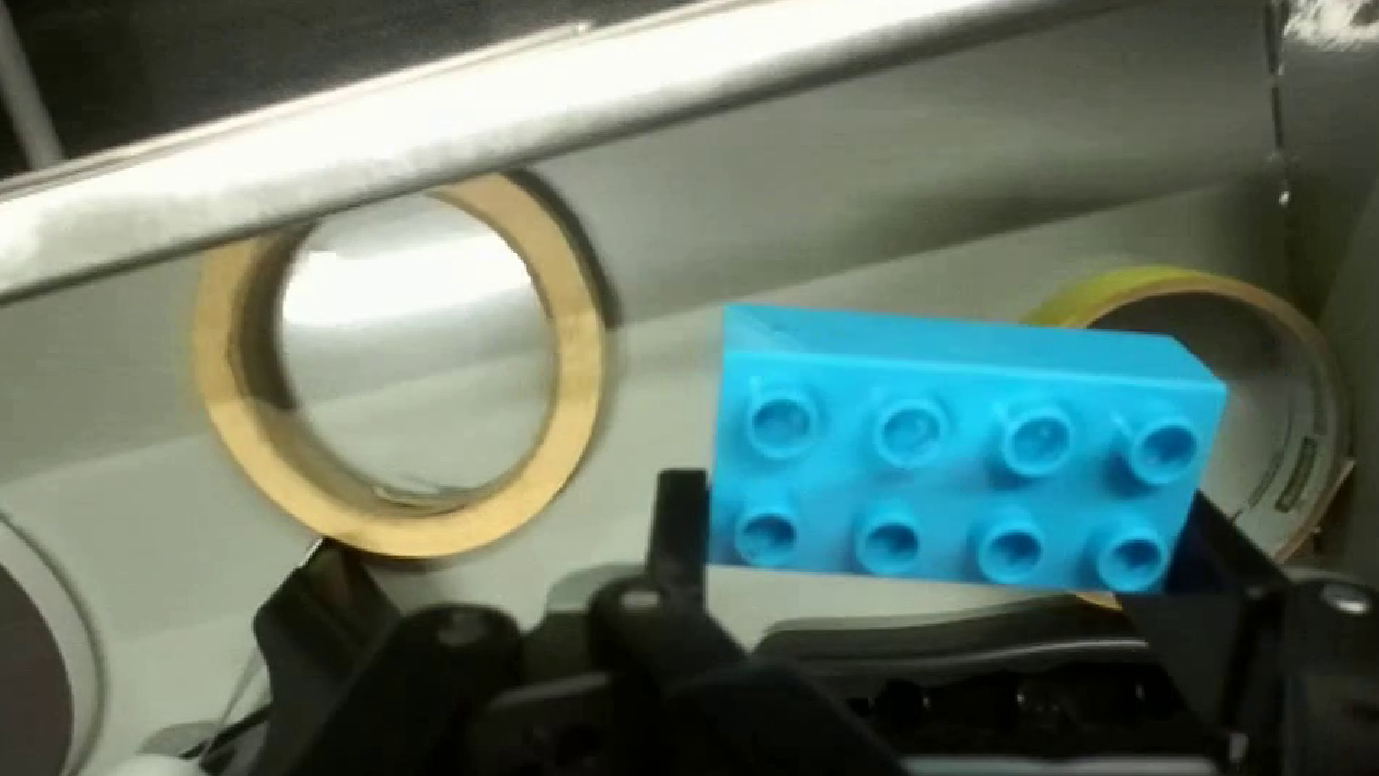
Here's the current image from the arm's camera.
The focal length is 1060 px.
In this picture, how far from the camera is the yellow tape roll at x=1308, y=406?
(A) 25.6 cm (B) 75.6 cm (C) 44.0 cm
A
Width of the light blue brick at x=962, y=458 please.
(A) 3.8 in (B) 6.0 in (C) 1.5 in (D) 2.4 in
C
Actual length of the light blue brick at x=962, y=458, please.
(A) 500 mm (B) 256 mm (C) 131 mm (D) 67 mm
D
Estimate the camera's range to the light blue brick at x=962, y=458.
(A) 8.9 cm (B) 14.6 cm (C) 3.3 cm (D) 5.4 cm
B
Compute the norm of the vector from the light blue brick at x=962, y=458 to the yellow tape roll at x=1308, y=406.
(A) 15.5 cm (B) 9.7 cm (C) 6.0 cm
A
